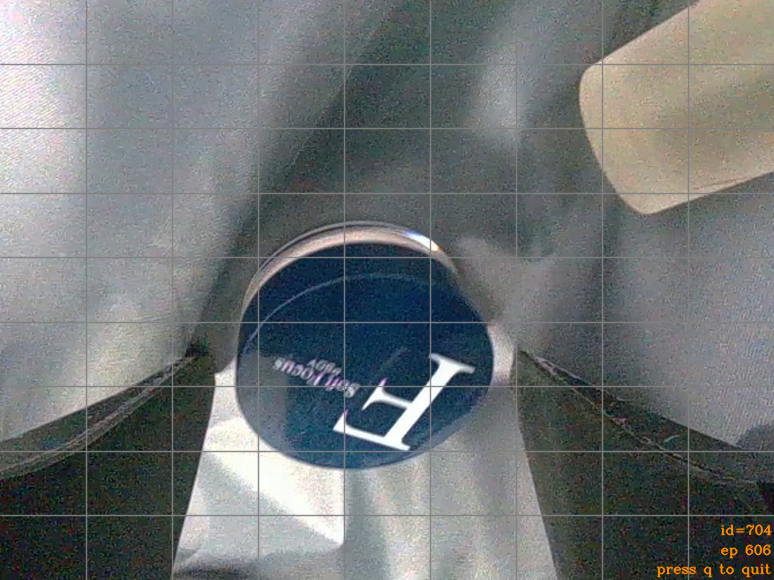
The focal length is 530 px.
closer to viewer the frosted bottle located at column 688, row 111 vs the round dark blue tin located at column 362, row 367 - the frosted bottle
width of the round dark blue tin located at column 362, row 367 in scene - 0.062 m
